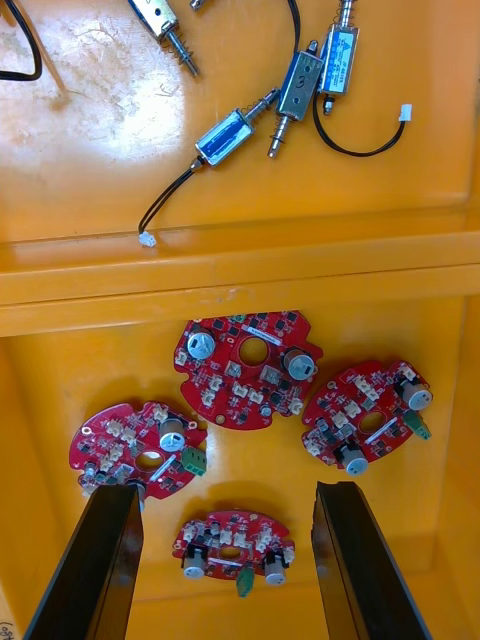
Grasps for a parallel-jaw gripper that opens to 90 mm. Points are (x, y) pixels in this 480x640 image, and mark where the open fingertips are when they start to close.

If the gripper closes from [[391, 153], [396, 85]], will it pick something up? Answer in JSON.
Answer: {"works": false, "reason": "slips"}

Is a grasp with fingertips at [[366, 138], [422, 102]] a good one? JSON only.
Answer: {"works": true}

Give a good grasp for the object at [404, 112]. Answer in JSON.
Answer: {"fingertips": [[359, 113], [437, 131]]}

